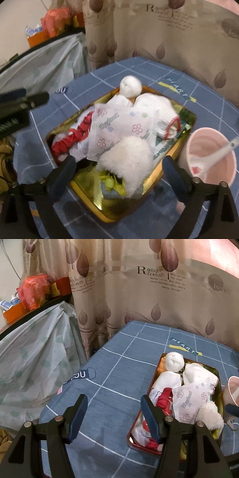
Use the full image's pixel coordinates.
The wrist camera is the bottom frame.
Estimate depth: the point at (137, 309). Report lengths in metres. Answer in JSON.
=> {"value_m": 0.540}
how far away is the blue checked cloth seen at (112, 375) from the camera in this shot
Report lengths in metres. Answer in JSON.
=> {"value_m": 0.301}
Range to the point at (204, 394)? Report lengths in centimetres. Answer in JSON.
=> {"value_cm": 15.8}
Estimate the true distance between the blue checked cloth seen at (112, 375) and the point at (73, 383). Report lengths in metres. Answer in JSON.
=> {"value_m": 0.107}
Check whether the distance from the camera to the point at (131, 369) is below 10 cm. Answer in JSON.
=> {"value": false}
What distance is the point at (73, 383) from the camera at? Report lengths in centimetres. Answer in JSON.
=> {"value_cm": 27.6}
